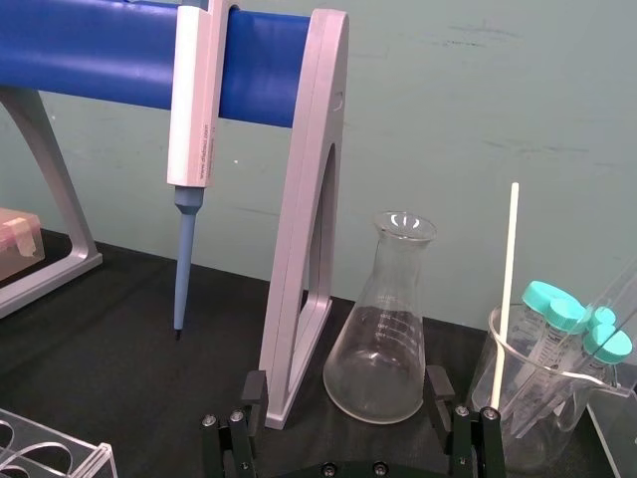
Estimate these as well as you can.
### Tell me the depth offset from the point at (x=50, y=169) to the point at (x=266, y=128). In centimetres, please. Digits only.
28.4

### What's the range from the camera to the point at (x=542, y=202), in centimetres? Digits only.
59.1

### Work out how far the point at (x=82, y=162) is from the camera's viewpoint. In centimetres, please. Digits only.
80.3

### Is the point at (x=357, y=74) less than 30 cm away from where the picture was taken?
no

### Of the point at (x=525, y=338) and the point at (x=145, y=275), which is a longer way from the camera?
point at (x=145, y=275)

